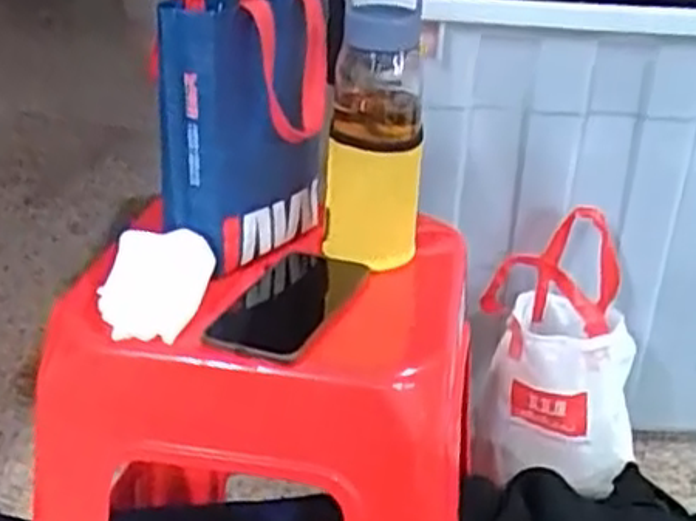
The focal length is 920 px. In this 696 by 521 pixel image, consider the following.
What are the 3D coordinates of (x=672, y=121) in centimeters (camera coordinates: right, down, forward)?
(39.6, -17.0, 112.4)

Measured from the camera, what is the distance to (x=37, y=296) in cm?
160.0

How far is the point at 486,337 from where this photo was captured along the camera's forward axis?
1.074 metres

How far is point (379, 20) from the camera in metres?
0.688

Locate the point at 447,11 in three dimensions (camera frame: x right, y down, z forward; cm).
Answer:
(11.6, -28.8, 106.8)

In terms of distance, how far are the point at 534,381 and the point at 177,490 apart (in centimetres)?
42.3

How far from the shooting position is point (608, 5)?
3.329 feet

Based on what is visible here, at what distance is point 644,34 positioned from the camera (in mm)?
1045

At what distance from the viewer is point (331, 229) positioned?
779 millimetres

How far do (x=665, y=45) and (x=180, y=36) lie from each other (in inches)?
24.28

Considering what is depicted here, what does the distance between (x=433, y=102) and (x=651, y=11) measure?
27.3 cm

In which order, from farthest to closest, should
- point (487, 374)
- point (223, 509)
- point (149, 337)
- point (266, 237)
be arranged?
1. point (487, 374)
2. point (223, 509)
3. point (266, 237)
4. point (149, 337)

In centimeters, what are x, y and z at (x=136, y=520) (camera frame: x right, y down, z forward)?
(-21.2, 26.1, 93.3)

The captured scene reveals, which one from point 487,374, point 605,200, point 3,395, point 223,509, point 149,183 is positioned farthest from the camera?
point 149,183

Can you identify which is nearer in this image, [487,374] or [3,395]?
[487,374]

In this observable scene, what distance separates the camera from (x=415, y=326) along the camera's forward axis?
2.252 feet

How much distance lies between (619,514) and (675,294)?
0.411m

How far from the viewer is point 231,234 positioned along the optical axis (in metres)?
0.733

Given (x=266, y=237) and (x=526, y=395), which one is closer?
(x=266, y=237)

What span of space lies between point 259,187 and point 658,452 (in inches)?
33.13

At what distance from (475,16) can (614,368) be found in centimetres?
42.4

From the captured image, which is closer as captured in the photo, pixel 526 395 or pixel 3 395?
pixel 526 395

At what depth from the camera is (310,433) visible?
2.140ft
